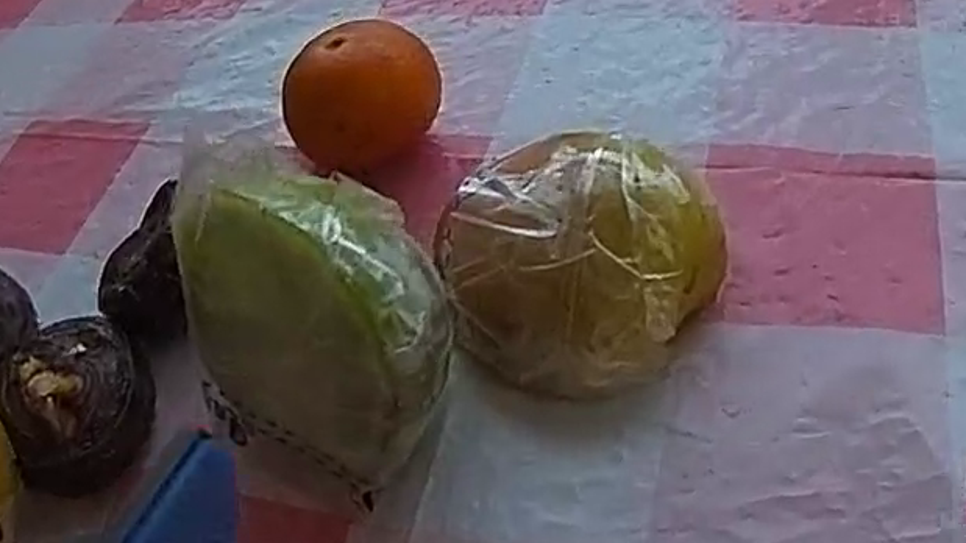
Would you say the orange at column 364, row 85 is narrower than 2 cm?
no

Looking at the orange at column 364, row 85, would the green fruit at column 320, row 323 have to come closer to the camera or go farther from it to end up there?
farther

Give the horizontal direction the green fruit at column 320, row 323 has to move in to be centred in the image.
right

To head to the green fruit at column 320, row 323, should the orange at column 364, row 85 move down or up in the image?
down

